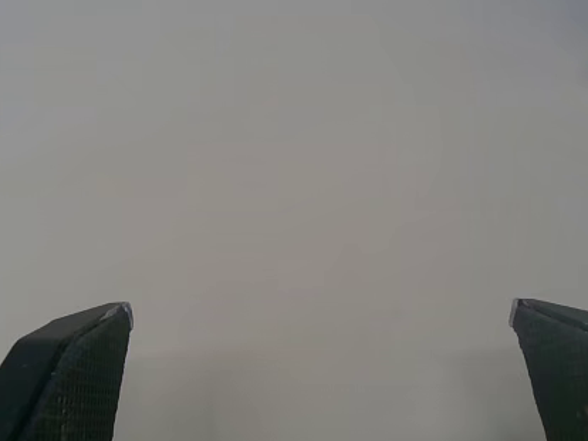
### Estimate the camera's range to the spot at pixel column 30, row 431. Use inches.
~2.3 in

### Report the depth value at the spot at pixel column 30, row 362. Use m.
~0.069 m

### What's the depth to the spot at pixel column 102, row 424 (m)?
~0.082 m

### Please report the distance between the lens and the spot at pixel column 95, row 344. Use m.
~0.082 m

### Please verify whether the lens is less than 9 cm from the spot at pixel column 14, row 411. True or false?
true

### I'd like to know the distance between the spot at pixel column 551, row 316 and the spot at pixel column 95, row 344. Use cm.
~7.2 cm

